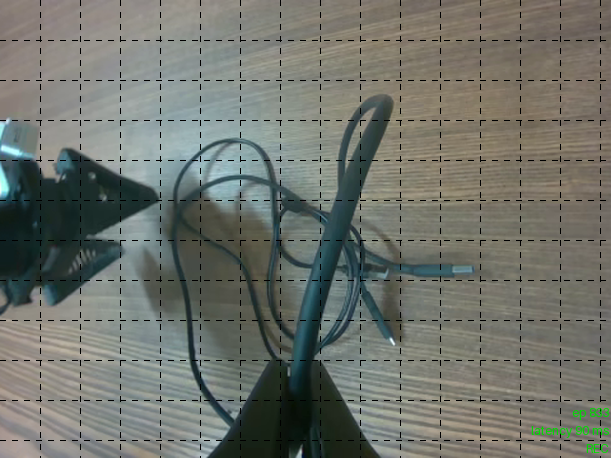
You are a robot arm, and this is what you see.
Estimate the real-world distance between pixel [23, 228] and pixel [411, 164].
approx. 10.8 in
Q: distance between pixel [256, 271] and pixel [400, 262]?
approx. 4.7 in
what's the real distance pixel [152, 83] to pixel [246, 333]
approx. 11.2 in
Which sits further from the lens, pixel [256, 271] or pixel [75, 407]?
pixel [75, 407]
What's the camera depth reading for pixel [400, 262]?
approx. 11.7 in
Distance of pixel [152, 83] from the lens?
approx. 17.2 in
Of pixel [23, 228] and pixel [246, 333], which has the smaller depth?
pixel [23, 228]
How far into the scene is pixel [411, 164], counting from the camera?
approx. 11.9 in
